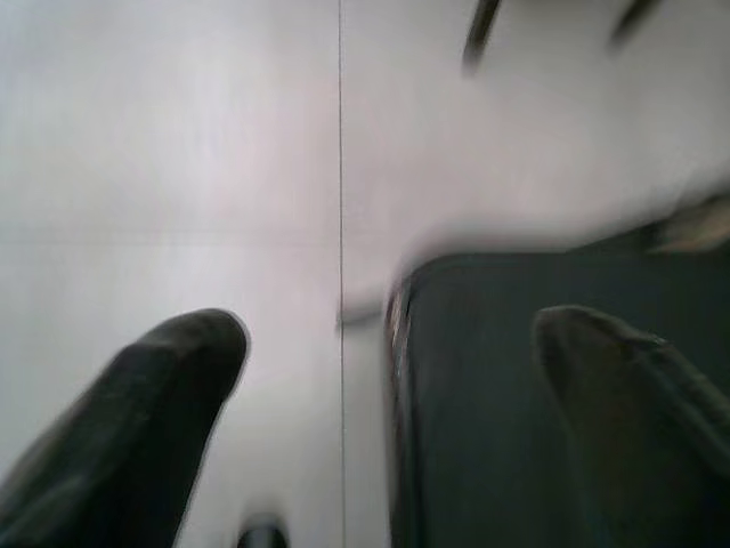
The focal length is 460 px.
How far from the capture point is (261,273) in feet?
2.170

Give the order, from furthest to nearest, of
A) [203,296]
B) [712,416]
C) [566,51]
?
1. [566,51]
2. [203,296]
3. [712,416]

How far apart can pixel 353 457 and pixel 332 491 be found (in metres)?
0.051

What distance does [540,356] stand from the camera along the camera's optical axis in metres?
0.092

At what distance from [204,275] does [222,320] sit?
23.37 inches

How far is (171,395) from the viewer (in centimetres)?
7.0

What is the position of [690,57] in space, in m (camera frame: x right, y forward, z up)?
(0.613, 0.870, 0.397)

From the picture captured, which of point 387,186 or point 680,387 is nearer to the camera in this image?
point 680,387

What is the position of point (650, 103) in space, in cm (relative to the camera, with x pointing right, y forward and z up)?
(53.2, 85.7, 30.8)

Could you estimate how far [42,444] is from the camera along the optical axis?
5.9 cm

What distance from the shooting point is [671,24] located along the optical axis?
0.875 m

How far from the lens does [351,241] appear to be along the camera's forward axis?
674 millimetres

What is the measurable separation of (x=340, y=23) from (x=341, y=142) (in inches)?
9.08

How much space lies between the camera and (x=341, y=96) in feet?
2.403

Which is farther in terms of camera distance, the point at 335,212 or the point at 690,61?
the point at 690,61

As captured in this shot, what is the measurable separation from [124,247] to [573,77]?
0.827m

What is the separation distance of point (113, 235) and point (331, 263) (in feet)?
1.042

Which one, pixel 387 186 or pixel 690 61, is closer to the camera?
pixel 387 186

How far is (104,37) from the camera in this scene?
0.818m

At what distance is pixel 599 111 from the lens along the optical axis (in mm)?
853

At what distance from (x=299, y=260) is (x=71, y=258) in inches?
12.83

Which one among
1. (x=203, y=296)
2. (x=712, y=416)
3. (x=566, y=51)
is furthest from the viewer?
(x=566, y=51)

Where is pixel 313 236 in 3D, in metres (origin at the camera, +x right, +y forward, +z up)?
(-0.076, 0.674, 0.046)
